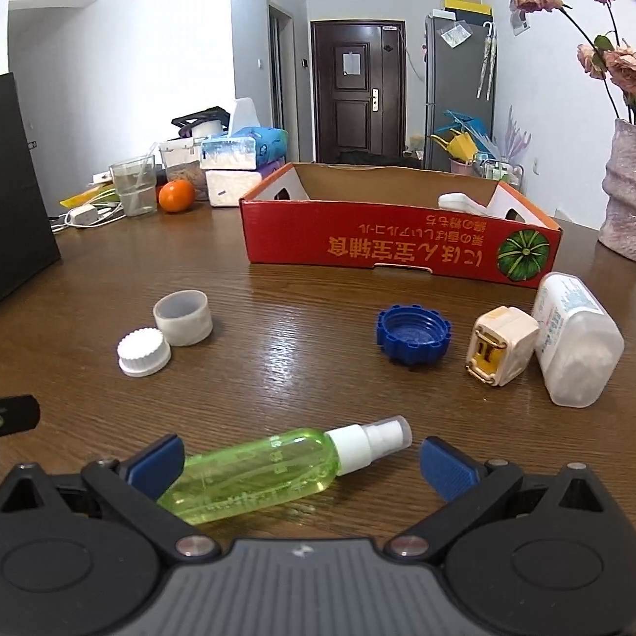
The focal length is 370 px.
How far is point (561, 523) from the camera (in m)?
0.053
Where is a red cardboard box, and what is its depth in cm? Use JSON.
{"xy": [312, 213], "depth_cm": 32.8}
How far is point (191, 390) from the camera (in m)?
0.235
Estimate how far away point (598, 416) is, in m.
0.193
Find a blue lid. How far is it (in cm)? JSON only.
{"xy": [413, 334], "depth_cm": 24.9}
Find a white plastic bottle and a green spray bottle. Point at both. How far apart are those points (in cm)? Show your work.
White plastic bottle: pixel (581, 343), depth ≈ 18.0 cm
Green spray bottle: pixel (247, 478), depth ≈ 15.2 cm
Difference in the image plane ≈ 20.7 cm
Depth difference = 18.0 - 15.2 = 2.8 cm
Total distance = √(difference in the image plane² + depth difference²) = √(20.7² + 2.8²) = 20.9 cm
